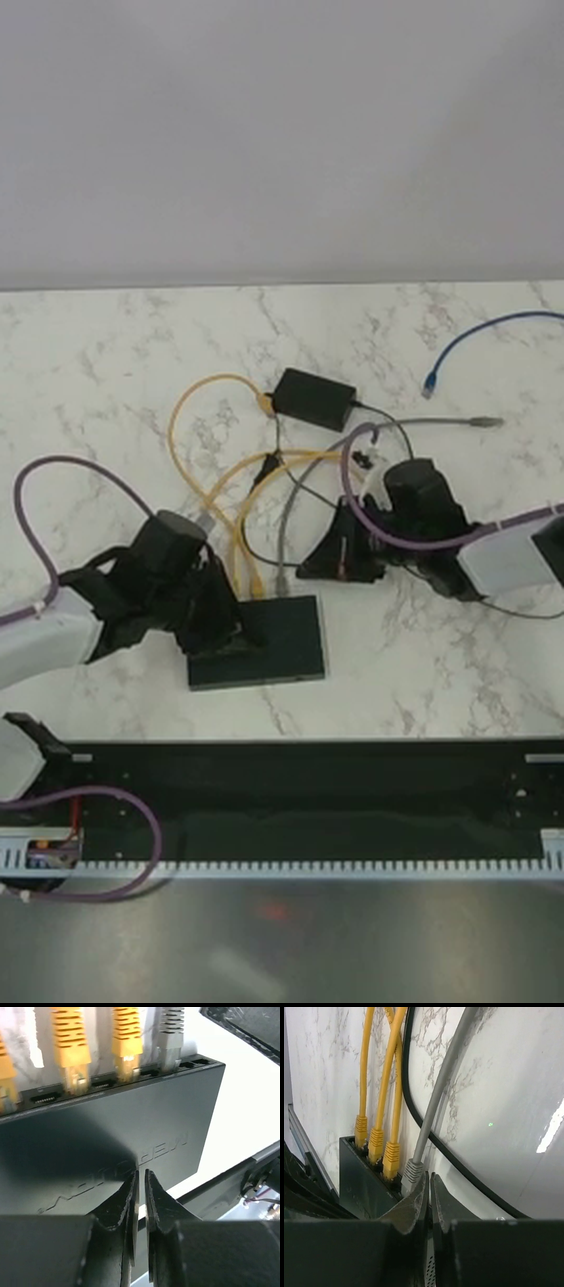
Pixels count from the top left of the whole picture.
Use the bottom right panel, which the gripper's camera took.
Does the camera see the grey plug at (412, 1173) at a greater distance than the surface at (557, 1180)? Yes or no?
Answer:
yes
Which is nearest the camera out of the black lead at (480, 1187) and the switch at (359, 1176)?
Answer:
the black lead
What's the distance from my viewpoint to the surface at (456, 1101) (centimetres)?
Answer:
approx. 13.9 cm
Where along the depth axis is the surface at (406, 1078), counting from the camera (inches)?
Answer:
approx. 6.8 in
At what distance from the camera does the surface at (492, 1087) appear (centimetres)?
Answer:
approx. 11.7 cm
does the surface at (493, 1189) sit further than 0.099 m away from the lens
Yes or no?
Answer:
yes
